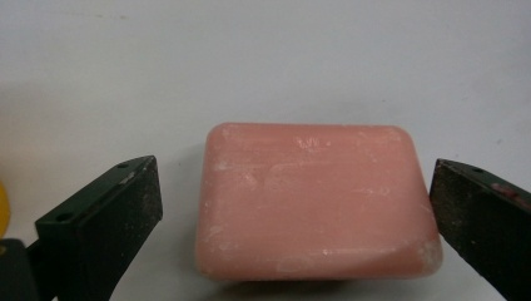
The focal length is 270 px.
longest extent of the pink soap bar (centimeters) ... 7.2
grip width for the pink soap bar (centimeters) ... 4.9
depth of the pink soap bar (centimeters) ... 8.2
